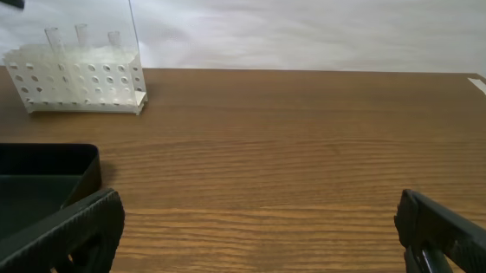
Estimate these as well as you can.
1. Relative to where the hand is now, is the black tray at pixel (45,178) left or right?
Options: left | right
left
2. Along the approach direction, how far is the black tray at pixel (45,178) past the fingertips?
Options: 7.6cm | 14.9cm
14.9cm
